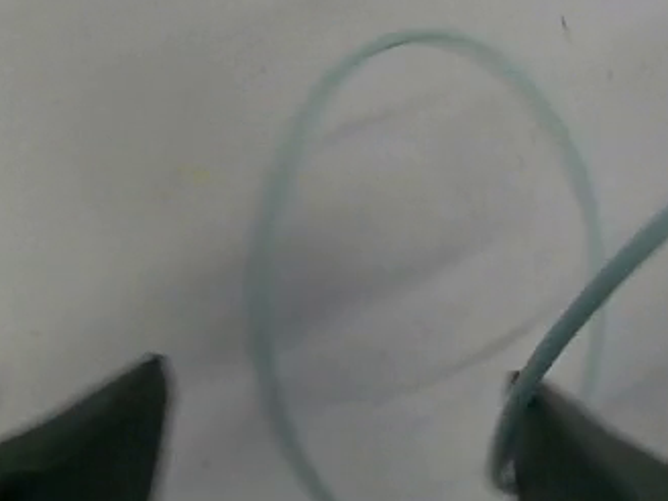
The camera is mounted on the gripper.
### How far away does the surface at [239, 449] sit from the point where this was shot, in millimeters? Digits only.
265

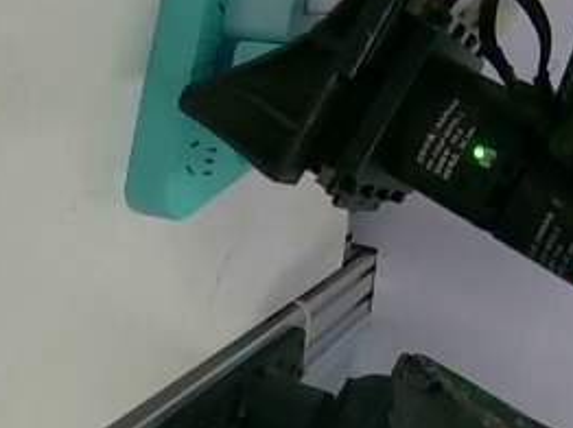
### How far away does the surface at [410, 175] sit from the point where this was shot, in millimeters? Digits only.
378

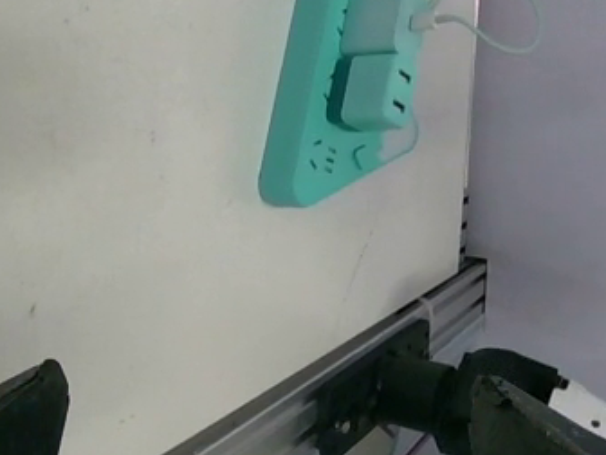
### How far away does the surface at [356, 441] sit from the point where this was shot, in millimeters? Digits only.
593

